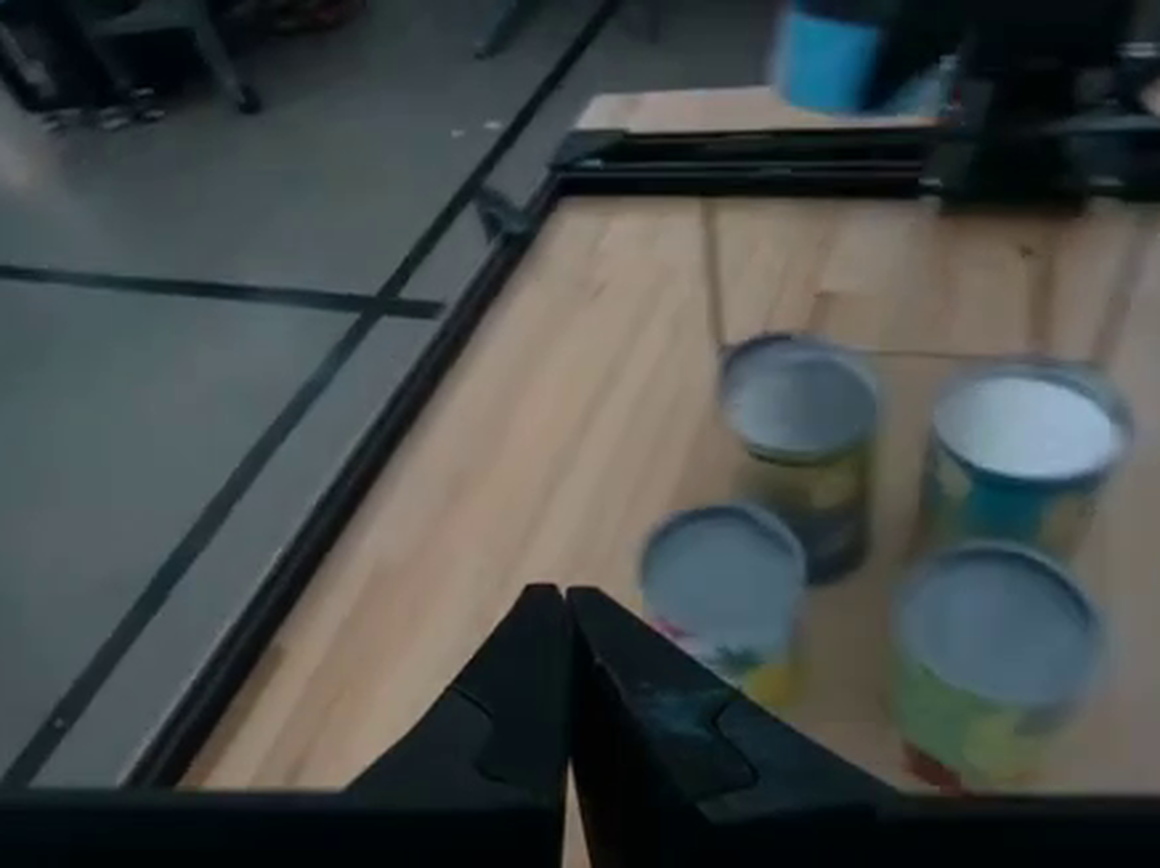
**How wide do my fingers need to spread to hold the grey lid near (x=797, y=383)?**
Probably around 6.3 centimetres.

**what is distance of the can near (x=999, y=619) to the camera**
The depth is 29.8 centimetres.

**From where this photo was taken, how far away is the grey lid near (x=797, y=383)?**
37.7 centimetres, roughly.

